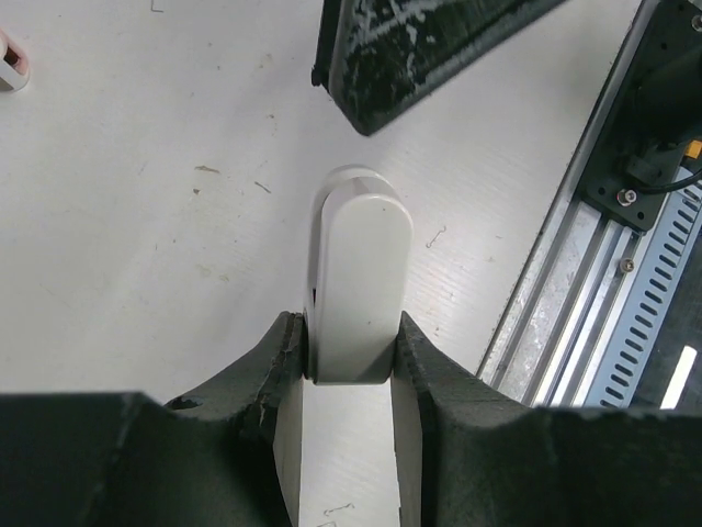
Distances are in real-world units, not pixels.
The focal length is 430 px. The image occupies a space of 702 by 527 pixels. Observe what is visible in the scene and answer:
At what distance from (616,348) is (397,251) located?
0.31 m

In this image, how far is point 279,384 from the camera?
0.276 ft

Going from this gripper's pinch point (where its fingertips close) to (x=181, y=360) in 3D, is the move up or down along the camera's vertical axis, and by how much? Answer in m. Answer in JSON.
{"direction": "down", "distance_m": 0.042}

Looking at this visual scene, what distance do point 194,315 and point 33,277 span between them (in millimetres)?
99

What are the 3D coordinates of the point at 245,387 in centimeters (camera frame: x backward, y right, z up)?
(-8.2, -2.0, -2.3)

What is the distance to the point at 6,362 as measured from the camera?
257mm

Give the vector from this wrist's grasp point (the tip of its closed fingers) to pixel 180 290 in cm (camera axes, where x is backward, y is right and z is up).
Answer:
(-12.9, -11.1, 0.3)

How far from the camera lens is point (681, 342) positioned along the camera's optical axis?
0.35m

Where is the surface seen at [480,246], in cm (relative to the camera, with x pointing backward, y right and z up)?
(-31.9, 9.6, 1.6)

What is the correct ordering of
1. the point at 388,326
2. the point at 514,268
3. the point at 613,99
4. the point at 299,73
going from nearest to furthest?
the point at 388,326 < the point at 299,73 < the point at 514,268 < the point at 613,99

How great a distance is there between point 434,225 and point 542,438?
0.29 metres

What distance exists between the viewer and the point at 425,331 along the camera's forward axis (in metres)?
0.31

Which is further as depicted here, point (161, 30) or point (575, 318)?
point (575, 318)

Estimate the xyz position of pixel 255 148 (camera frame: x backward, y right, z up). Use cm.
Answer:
(-29.1, -6.5, 8.1)

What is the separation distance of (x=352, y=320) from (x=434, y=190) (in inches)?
8.67

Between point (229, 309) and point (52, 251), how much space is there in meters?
0.11

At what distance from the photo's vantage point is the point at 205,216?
0.928 ft

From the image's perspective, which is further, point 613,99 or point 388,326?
point 613,99

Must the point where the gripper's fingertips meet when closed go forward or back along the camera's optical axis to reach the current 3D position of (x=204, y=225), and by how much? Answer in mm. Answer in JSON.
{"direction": "forward", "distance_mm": 133}

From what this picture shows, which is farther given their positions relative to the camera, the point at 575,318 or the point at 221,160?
the point at 575,318

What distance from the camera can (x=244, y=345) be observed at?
11.18 inches

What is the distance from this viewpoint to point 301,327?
0.407ft

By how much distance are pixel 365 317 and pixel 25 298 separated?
251 millimetres

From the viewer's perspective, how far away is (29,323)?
0.26 m

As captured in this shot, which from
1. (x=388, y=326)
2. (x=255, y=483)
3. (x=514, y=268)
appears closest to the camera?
(x=255, y=483)

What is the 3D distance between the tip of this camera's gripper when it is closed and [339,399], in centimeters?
16.2

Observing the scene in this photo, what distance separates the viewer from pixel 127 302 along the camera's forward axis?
0.27 m
